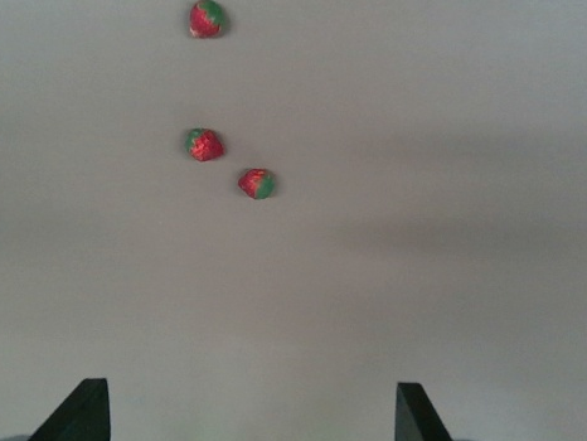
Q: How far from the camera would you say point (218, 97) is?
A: 490 mm
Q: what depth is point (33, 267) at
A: 554 mm
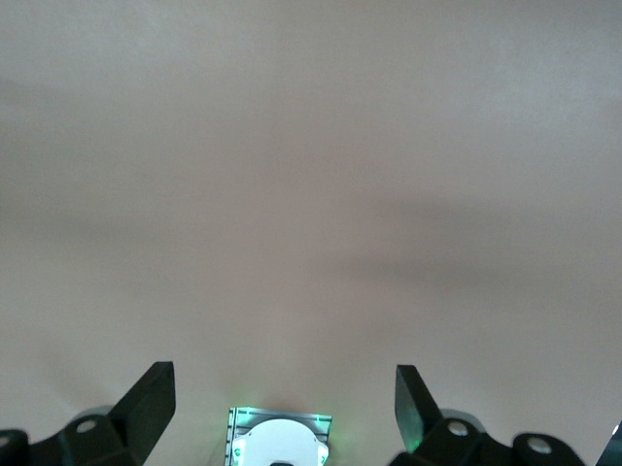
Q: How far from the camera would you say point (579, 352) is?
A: 685 mm
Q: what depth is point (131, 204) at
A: 561 mm
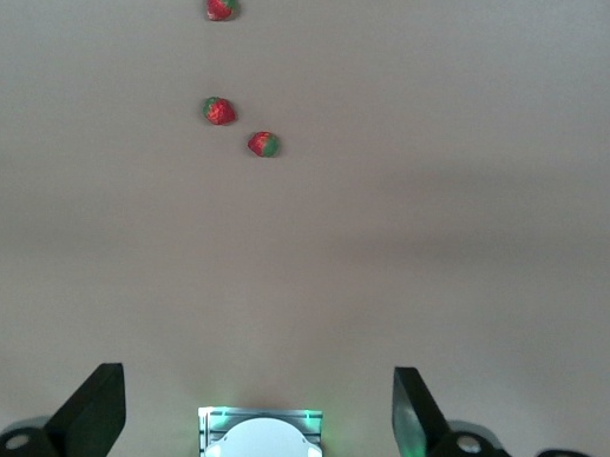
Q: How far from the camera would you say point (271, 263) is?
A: 637 mm
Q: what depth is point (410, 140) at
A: 580 mm
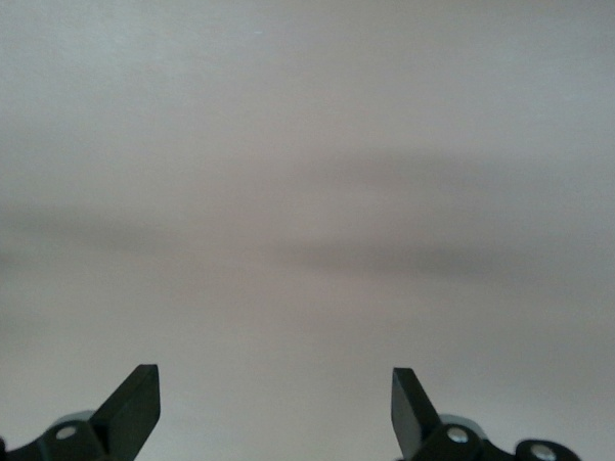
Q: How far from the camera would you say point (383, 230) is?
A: 435 mm
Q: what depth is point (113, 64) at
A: 372 mm
